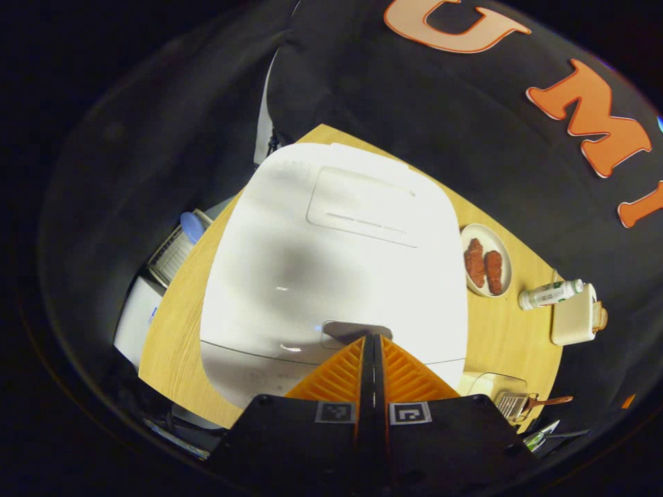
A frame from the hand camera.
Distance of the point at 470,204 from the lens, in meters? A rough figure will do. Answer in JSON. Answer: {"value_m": 0.53}
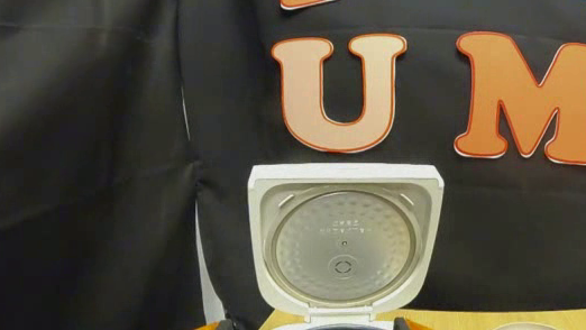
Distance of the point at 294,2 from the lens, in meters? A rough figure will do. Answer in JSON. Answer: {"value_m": 0.84}
